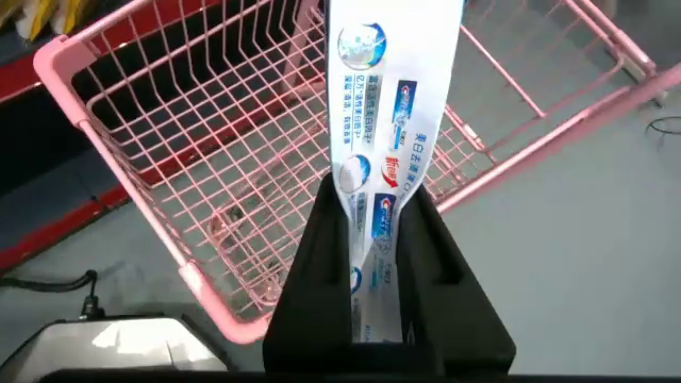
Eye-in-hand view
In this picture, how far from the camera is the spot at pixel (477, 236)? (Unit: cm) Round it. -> In this image, the depth of the spot at pixel (477, 236) is roughly 107 cm.
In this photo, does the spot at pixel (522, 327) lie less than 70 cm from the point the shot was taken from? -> no
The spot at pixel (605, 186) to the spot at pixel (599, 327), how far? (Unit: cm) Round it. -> The direct distance between the spot at pixel (605, 186) and the spot at pixel (599, 327) works out to 46 cm.
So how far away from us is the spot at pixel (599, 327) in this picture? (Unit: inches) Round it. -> Looking through the camera, the spot at pixel (599, 327) is about 42 in away.
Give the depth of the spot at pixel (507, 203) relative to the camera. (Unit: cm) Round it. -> Relative to the camera, the spot at pixel (507, 203) sits at a depth of 111 cm.
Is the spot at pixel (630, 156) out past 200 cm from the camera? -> no
